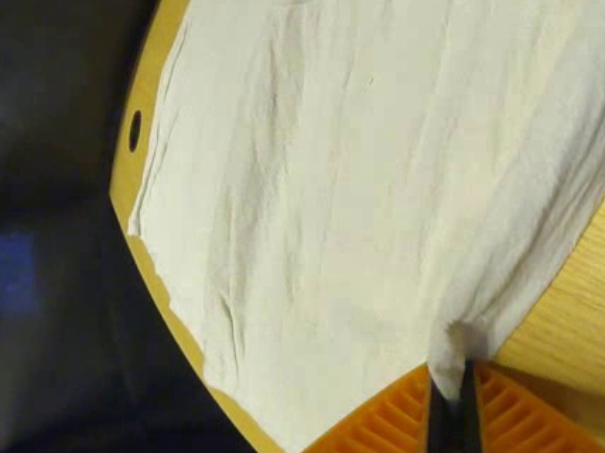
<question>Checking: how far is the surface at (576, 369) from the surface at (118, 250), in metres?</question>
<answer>I'd say 0.646 m.</answer>
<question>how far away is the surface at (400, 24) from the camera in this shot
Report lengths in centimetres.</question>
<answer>15.4 cm or so.</answer>
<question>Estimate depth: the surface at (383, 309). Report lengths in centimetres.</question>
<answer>Approximately 16.7 cm.</answer>
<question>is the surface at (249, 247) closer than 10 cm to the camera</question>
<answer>no</answer>
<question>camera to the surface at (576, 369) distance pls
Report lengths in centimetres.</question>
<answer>The camera is 10.8 cm from the surface at (576, 369).</answer>
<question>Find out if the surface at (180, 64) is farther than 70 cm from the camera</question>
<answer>no</answer>
